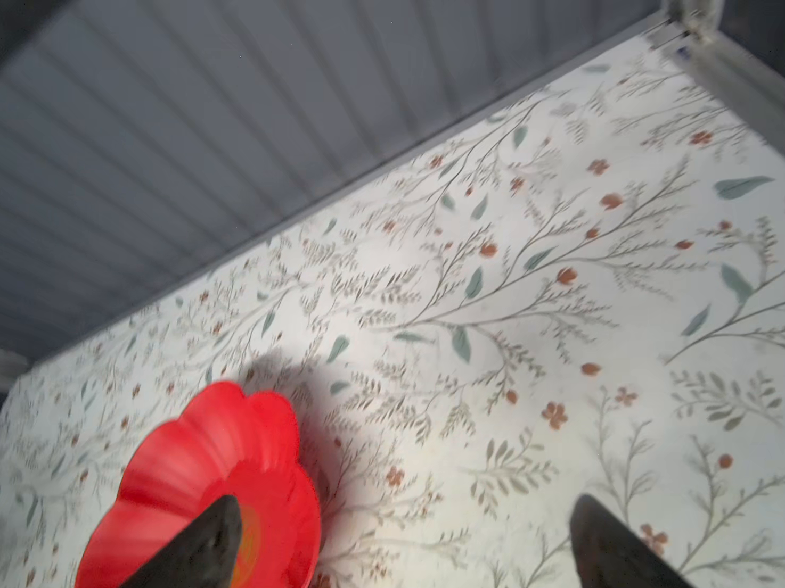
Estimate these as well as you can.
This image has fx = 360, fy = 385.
Along the gripper's pointing direction, the red flower-shaped fruit bowl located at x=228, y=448 lies ahead of the fingertips by 8 in.
The lateral offset of the red flower-shaped fruit bowl from the gripper fingertips is 7 in left.
